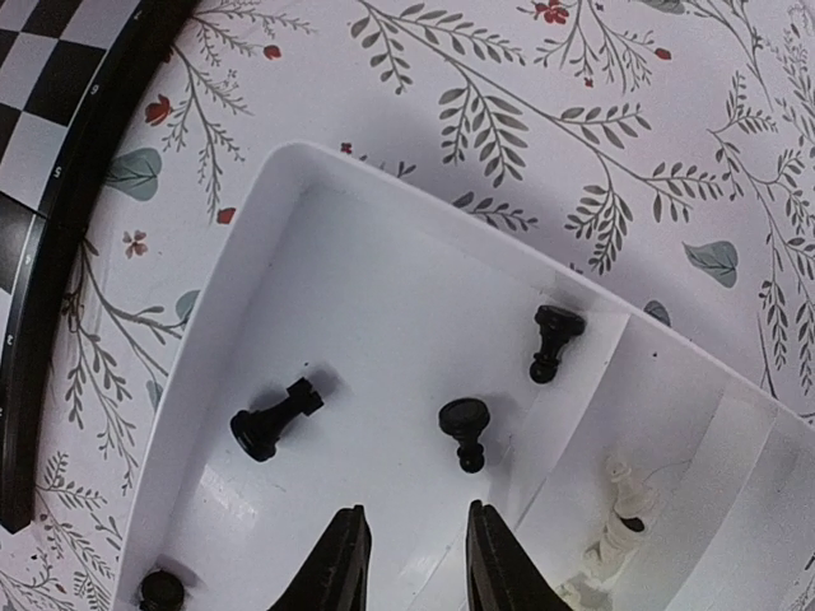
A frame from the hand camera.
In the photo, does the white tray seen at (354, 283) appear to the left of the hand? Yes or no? Yes.
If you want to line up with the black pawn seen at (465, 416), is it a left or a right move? right
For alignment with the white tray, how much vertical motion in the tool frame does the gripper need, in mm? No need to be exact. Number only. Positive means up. +35
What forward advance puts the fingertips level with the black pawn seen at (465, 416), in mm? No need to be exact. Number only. 38
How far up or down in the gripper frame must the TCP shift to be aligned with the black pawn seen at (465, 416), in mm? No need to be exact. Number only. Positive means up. +2
